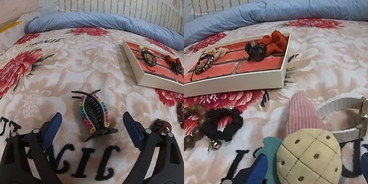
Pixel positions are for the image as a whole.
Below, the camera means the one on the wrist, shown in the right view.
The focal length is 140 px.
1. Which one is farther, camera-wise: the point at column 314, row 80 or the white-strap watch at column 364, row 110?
the point at column 314, row 80
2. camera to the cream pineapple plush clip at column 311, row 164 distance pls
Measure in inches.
approx. 3.7 in
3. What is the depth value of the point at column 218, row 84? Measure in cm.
approx. 25.3 cm
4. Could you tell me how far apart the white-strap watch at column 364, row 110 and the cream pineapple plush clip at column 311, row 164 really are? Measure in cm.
approx. 8.3 cm
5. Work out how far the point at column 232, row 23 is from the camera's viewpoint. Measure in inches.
approx. 30.8 in
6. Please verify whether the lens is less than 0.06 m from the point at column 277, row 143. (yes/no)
no
